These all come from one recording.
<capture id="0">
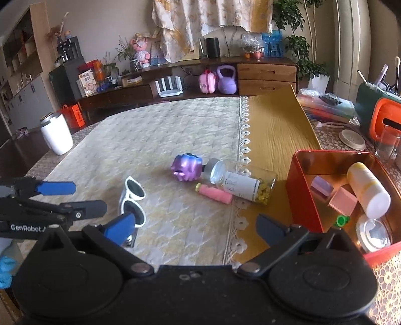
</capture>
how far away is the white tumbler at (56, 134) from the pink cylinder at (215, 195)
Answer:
approx 21.4 in
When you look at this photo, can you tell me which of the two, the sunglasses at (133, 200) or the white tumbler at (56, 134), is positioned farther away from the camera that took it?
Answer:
The white tumbler is more distant.
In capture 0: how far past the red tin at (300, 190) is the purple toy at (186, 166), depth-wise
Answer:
It's 3.3 in deeper.
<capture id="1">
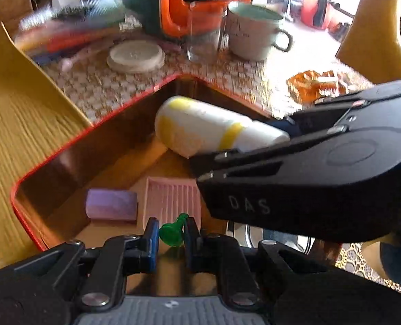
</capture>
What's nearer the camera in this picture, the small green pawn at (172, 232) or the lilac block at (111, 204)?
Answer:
The small green pawn, I think.
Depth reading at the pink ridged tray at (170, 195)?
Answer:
The pink ridged tray at (170, 195) sits about 7.6 in away.
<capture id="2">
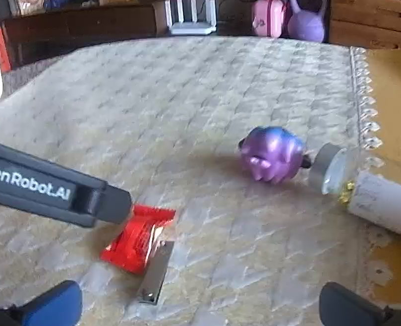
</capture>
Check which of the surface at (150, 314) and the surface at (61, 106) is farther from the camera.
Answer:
the surface at (61, 106)
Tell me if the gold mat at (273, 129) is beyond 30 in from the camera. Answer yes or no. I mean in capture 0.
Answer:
No
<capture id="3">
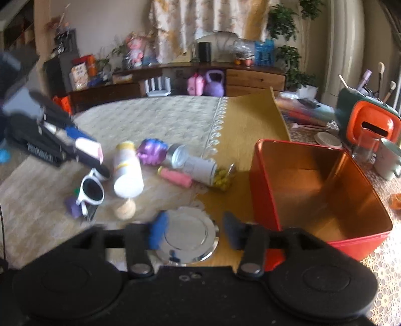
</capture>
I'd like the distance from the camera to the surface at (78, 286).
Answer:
Depth: 1.6 in.
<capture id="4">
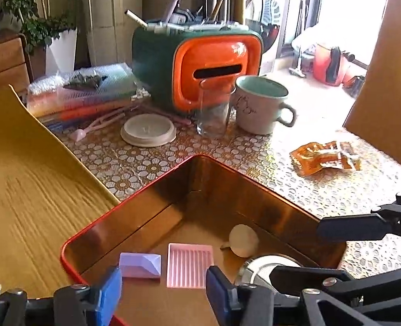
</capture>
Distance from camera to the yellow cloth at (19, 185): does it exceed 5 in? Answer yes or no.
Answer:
Yes
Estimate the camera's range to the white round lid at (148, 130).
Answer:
It's 17.1 in away.
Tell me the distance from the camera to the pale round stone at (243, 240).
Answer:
It's roughly 10.5 in from the lens.
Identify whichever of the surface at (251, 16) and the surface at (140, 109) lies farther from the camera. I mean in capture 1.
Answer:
Looks like the surface at (251, 16).
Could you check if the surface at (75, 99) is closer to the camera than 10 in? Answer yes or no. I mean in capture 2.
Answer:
No
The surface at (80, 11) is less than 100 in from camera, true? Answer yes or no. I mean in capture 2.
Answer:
Yes
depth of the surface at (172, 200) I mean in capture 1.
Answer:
About 7.5 in.
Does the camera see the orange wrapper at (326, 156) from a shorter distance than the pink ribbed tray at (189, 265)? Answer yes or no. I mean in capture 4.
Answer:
No
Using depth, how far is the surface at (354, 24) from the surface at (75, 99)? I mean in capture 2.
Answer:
~52.7 in
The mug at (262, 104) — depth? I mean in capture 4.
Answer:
Roughly 16.6 in.
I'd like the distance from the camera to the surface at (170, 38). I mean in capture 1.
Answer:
Looks like 13.9 in.
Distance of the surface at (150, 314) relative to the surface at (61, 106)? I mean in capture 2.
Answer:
Straight line: 13.7 in.
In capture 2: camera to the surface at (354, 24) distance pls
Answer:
I'd estimate 55.5 in.
